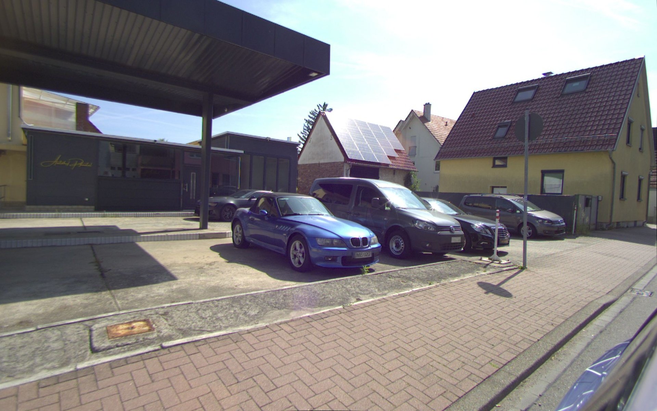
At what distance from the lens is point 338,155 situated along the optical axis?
25039mm

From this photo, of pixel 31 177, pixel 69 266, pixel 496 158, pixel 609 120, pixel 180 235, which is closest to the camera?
pixel 69 266

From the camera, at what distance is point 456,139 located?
2259 centimetres

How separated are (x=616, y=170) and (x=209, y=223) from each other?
19.0 metres

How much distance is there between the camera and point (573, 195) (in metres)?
14.6

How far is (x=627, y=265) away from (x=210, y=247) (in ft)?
32.2

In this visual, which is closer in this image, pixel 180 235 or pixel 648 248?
pixel 180 235

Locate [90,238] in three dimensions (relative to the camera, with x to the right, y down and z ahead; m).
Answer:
(-5.04, 0.76, 7.32)

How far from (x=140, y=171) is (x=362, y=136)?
17.2m

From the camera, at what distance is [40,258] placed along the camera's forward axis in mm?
5599

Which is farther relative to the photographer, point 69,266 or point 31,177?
point 31,177

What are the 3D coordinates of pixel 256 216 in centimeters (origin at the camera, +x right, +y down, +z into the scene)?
(-120, 26, 605)

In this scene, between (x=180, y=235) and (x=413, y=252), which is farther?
(x=180, y=235)

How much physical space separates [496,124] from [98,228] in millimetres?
22065

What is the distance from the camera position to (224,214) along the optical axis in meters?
6.95

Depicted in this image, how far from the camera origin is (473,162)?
69.3ft

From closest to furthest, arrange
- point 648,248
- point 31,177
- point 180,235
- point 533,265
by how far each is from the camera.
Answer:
point 533,265 < point 180,235 < point 648,248 < point 31,177

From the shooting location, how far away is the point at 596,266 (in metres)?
7.87

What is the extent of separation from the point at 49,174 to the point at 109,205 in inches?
84.4

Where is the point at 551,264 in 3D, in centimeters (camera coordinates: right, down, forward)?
(518, 137, 773)

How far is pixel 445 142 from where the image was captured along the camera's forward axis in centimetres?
2313

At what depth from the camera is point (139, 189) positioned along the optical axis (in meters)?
14.2

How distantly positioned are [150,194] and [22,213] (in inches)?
164
